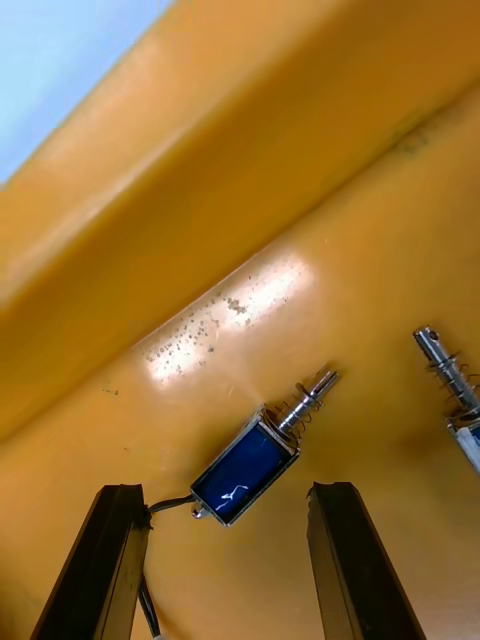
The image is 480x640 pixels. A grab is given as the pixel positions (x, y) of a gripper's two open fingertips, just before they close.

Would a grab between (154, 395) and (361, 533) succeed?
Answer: No

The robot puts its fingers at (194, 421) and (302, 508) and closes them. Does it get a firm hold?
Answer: Yes

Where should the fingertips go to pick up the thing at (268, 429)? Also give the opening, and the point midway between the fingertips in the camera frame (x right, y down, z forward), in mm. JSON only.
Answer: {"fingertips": [[201, 415], [300, 509]], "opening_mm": 39, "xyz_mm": [6, 45, 116]}

